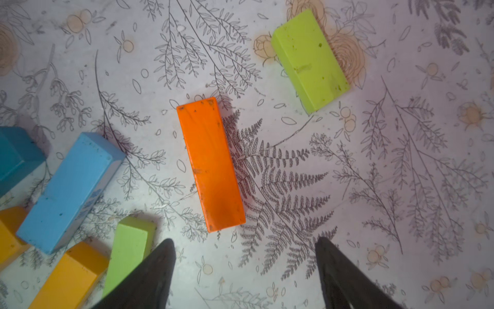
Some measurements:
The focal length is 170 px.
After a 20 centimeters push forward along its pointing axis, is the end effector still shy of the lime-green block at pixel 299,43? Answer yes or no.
no
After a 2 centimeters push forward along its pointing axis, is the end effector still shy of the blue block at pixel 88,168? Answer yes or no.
yes
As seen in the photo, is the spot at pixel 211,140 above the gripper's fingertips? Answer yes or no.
yes
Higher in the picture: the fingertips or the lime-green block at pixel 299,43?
the lime-green block at pixel 299,43
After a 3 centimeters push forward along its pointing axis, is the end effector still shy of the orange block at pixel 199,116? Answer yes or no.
yes
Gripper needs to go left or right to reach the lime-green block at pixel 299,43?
right
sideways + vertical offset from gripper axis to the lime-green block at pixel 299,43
right: 3.8 centimeters / up: 9.7 centimeters
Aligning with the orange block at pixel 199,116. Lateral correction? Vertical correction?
left: 3.3 centimeters / up: 5.3 centimeters
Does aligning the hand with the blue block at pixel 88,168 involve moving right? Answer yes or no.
no
